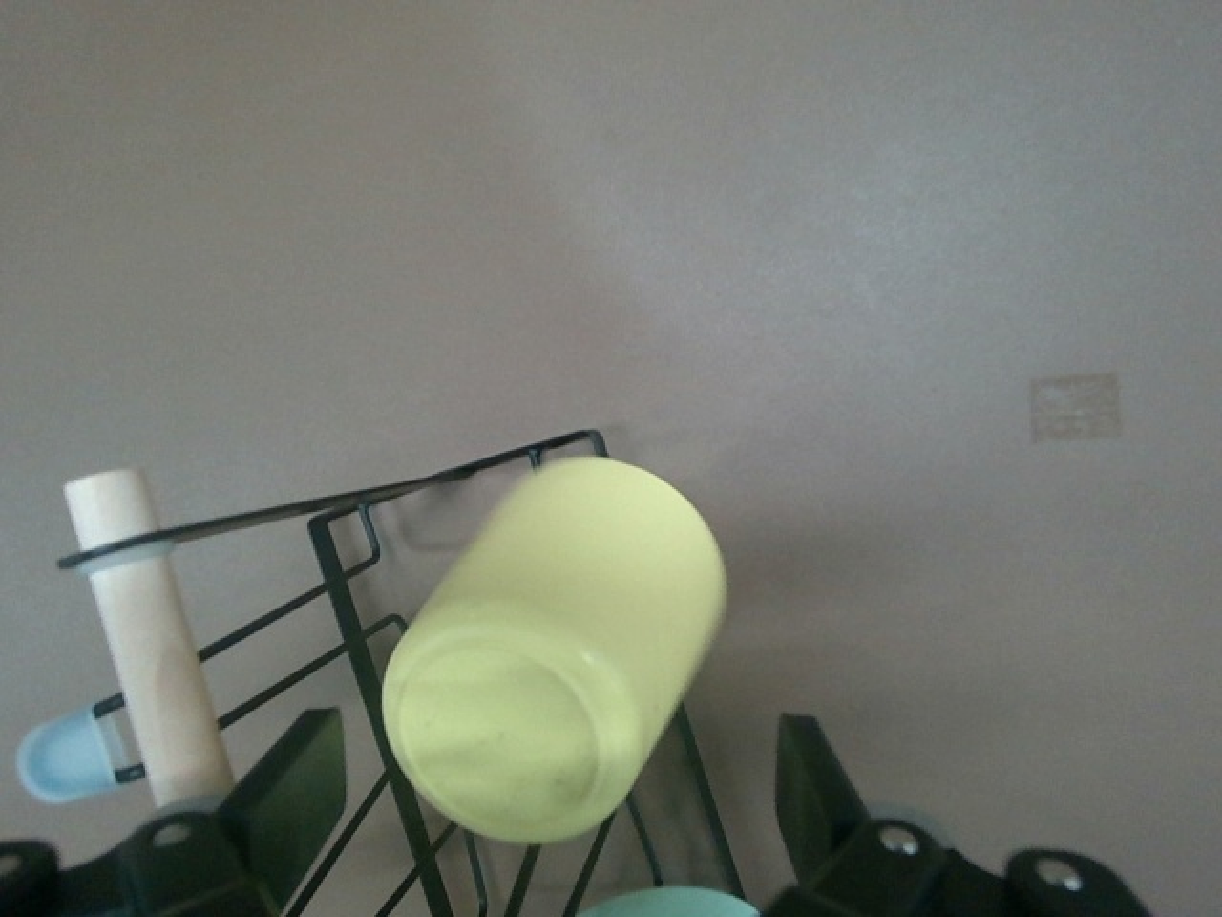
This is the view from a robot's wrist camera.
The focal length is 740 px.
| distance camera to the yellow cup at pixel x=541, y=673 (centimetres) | 14.3 |
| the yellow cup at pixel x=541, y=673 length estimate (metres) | 0.095 |
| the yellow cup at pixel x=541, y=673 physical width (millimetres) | 56 |
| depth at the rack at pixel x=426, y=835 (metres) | 0.321 |
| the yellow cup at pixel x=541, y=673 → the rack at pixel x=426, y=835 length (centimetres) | 22.7 |
